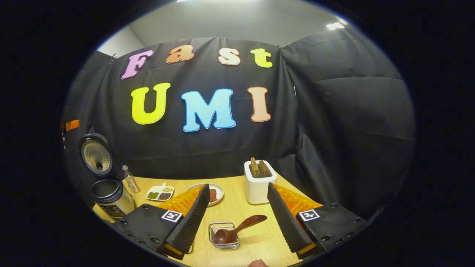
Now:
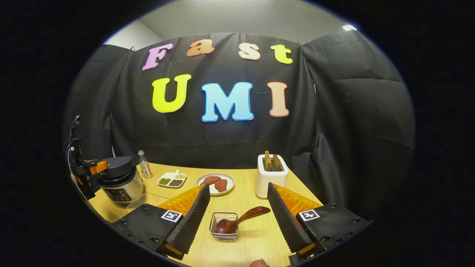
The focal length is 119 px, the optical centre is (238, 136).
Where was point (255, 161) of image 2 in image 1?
[242, 169]
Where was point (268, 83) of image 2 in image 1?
[248, 89]
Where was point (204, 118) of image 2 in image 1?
[185, 128]
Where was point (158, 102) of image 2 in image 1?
[137, 114]
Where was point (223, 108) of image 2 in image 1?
[204, 117]
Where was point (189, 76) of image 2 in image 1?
[168, 85]
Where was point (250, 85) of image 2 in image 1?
[230, 91]
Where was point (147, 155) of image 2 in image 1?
[132, 169]
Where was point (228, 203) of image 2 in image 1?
[220, 213]
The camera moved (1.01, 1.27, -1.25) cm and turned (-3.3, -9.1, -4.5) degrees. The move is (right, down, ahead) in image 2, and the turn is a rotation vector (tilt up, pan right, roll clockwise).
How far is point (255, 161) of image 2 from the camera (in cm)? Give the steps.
In image 1: (242, 169)
Lens distortion: too large to triangulate
Depth ≈ 86.0 cm
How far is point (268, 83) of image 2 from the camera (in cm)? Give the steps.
In image 1: (248, 89)
Lens distortion: too large to triangulate
Depth ≈ 78.1 cm
